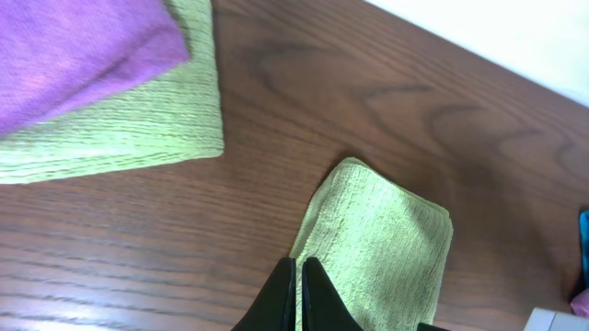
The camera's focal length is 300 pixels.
[request] Is pixel (25, 71) at a shallower depth than pixel (239, 51)?
A: No
B: Yes
[reply] B
[request] i need the depth for pixel (548, 298)
A: 385 millimetres
B: 618 millimetres
[reply] A
[request] Relative to the camera, is pixel (360, 177) nearer than pixel (110, 180)?
A: No
B: Yes
[reply] A
[request] For this image, is pixel (93, 313) less than 90 millimetres away from the camera?
A: No
B: Yes
[reply] A
[request] distance camera pixel (437, 176)
A: 638 millimetres
B: 86 millimetres
C: 168 millimetres
D: 327 millimetres
[reply] D
[request] For the log: distance between pixel (25, 71) and pixel (239, 51)?
A: 143 millimetres
B: 87 millimetres
C: 237 millimetres
D: 52 millimetres
[reply] A
[request] Find the real distance, not the image one, between pixel (360, 177) and pixel (548, 298).
A: 339 millimetres
B: 173 millimetres
[reply] A
